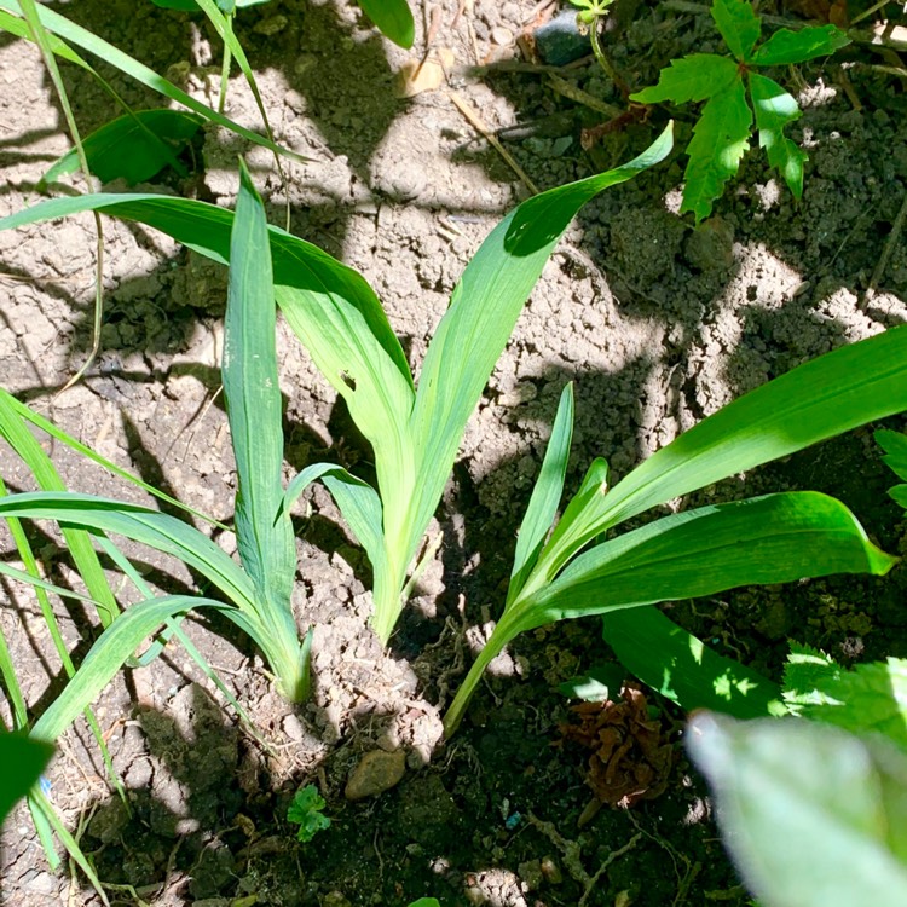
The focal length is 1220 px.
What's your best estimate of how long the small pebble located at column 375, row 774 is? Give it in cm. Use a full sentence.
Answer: A ruler laid along the small pebble located at column 375, row 774 would read about 2.8 cm.
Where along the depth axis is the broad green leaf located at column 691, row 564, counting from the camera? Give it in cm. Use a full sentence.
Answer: Seen from the camera, the broad green leaf located at column 691, row 564 lies at a depth of 38.0 cm.
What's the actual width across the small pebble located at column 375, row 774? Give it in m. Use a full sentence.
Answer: The true width of the small pebble located at column 375, row 774 is 0.016 m.
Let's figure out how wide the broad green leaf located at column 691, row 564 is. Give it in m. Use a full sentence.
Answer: The broad green leaf located at column 691, row 564 is approximately 0.026 m in width.
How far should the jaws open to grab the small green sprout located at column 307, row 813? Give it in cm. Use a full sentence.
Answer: A grasp on the small green sprout located at column 307, row 813 requires a jaw opening of about 1.5 cm.
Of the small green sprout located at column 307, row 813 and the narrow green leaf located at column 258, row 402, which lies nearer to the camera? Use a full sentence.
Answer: The nearer to the camera, of the small green sprout located at column 307, row 813 and the narrow green leaf located at column 258, row 402, is the narrow green leaf.
